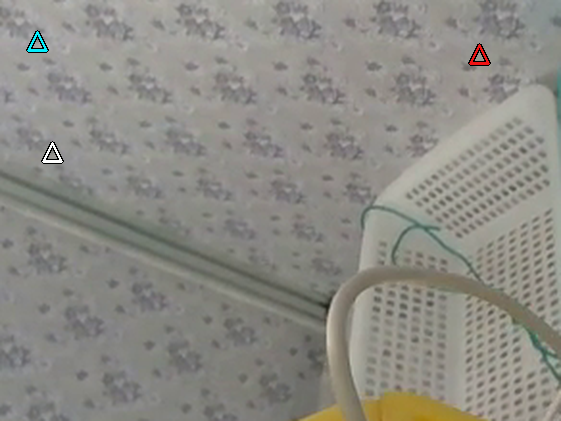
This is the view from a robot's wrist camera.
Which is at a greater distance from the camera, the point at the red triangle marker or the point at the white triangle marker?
point at the white triangle marker

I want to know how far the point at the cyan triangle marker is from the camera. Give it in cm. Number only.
72.7

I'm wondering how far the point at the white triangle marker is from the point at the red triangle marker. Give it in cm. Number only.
50.0

